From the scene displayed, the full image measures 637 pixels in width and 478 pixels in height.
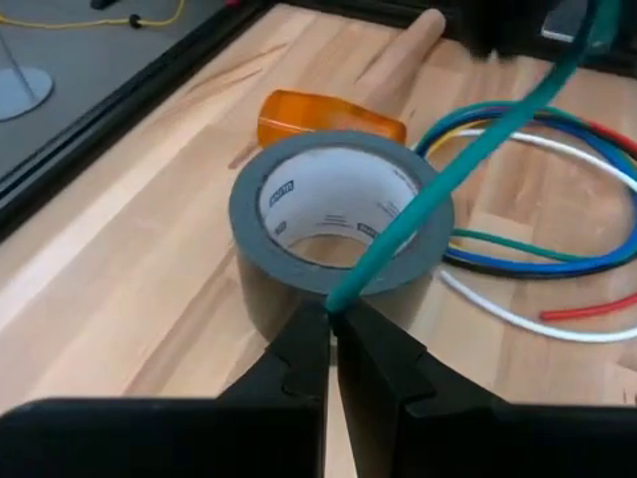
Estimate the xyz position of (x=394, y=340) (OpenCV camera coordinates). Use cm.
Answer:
(1.3, 1.8, 7.7)

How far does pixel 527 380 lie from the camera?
0.755 feet

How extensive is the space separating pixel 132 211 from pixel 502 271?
24.4 centimetres

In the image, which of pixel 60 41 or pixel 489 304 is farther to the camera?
pixel 60 41

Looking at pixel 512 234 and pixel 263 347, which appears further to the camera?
pixel 512 234

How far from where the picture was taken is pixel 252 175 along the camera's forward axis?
21.1cm

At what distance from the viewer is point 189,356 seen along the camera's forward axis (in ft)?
0.75

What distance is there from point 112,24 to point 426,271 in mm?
2521

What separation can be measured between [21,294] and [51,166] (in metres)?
0.10

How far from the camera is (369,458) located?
0.07m

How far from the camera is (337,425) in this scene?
21.1cm

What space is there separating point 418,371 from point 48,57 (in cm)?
243.9

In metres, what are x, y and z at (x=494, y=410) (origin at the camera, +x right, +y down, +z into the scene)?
(0.015, 0.015, 0.037)

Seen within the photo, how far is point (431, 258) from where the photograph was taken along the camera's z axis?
0.18m

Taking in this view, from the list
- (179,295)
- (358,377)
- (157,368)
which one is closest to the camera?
(358,377)

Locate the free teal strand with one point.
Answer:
(437, 186)

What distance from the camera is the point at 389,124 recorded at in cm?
28.1

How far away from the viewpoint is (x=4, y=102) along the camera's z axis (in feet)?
5.49
